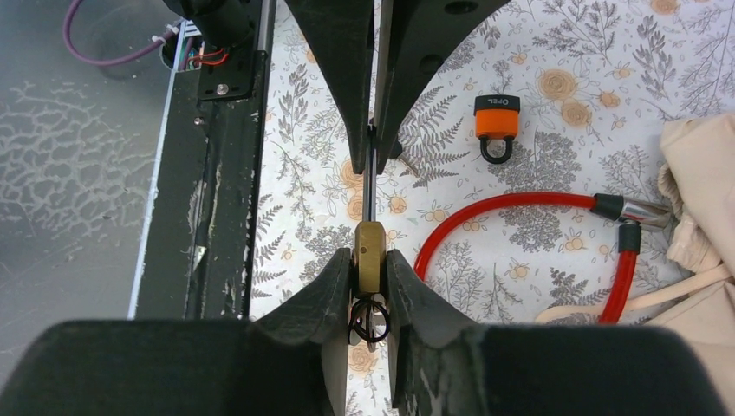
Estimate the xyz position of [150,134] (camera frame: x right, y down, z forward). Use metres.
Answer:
(-0.275, -0.097, 0.464)

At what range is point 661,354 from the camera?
0.032 meters

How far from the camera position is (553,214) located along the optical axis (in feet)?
1.203

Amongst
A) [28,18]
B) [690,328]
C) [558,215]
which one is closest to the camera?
[690,328]

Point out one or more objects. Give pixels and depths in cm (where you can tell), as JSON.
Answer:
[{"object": "black key ring", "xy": [367, 321]}, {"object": "brass padlock", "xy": [371, 256], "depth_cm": 12.9}]

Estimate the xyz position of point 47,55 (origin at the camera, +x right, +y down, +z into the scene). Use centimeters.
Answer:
(-46.8, -22.7, 53.5)

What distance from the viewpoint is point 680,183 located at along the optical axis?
1.002 feet

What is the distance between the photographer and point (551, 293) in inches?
13.58

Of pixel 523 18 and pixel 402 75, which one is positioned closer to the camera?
pixel 402 75

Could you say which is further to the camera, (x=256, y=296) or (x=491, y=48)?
(x=491, y=48)

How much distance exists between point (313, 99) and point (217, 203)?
6.49 inches

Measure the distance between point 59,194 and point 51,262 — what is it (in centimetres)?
8.5

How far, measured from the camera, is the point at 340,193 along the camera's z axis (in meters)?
0.406

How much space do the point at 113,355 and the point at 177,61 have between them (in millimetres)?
567

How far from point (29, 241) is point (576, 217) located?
0.611 metres

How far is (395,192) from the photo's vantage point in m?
0.397

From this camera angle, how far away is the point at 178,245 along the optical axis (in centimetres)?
40.9

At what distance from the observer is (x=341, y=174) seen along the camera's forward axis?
41.3 cm
